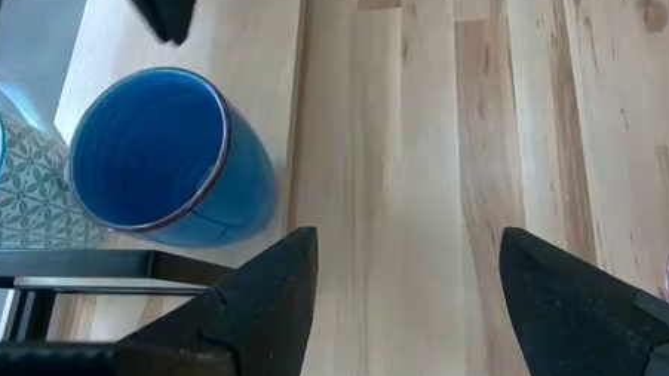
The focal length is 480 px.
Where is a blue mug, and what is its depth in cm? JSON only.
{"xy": [172, 182], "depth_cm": 29.3}
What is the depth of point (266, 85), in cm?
35.4
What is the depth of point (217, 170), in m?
0.222
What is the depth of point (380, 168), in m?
0.365
